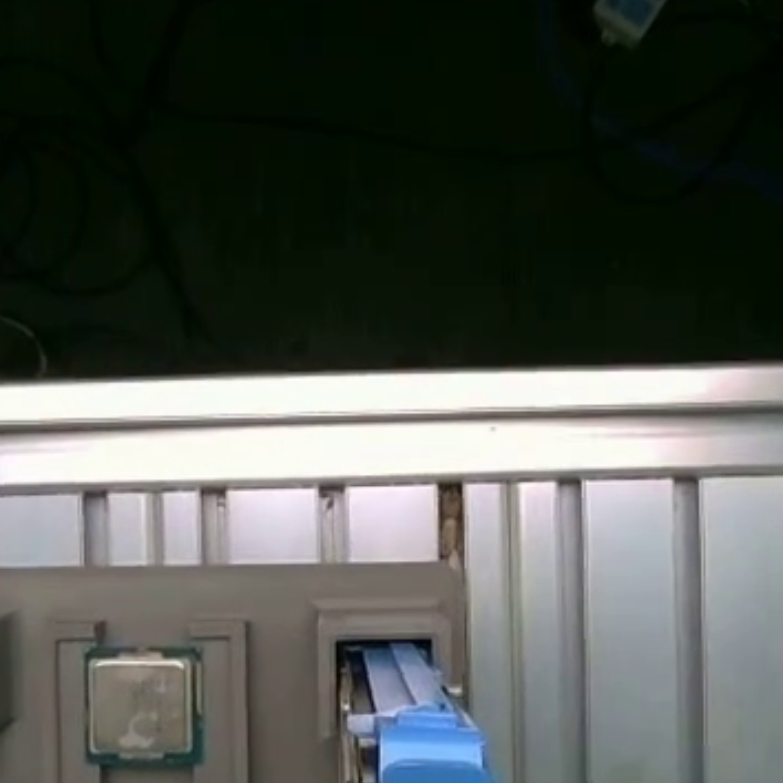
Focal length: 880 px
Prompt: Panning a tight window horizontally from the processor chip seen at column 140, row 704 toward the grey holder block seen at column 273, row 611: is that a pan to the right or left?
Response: right

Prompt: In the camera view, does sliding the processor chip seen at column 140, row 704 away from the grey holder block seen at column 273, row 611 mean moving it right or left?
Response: left

